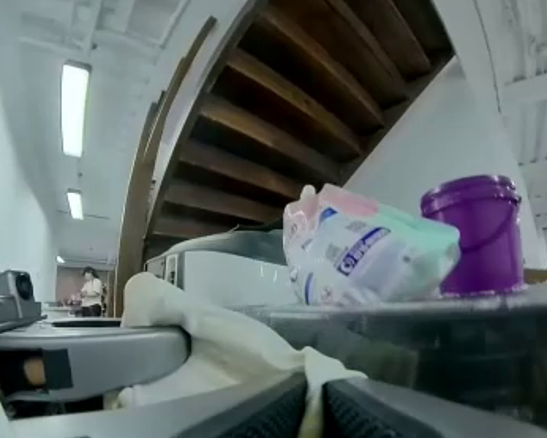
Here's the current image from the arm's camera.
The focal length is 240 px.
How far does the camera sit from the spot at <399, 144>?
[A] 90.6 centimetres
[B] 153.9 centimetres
[B]
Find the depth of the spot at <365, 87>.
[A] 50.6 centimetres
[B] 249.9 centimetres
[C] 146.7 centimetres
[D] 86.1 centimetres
[C]
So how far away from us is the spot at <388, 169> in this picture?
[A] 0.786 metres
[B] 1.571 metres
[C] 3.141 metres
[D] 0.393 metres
[B]
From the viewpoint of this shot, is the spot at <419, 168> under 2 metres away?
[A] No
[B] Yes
[B]
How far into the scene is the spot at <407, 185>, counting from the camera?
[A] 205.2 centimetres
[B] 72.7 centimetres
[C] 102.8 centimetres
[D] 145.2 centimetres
[D]
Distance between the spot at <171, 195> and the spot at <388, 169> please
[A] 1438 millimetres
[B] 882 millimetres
[A]
